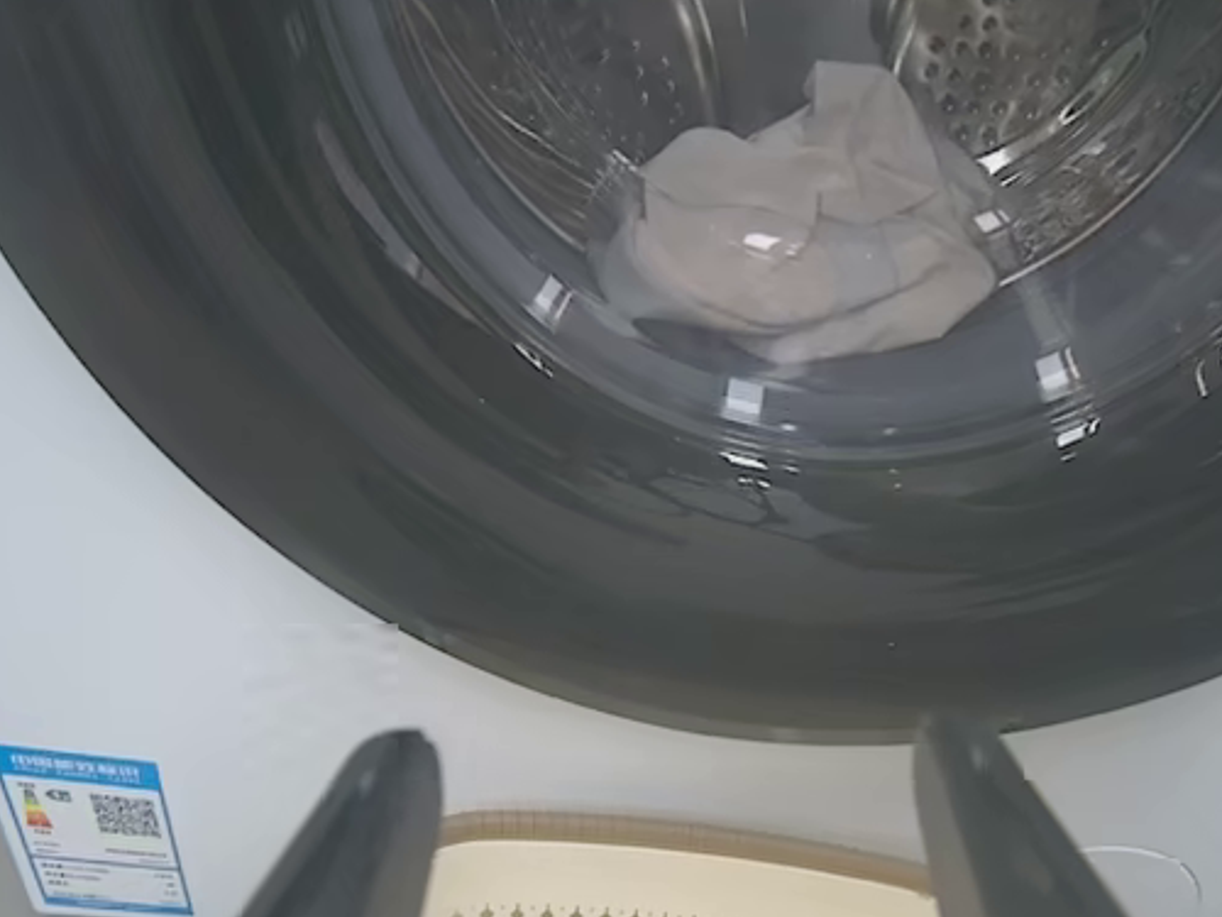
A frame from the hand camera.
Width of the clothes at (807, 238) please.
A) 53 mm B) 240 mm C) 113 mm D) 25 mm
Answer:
C
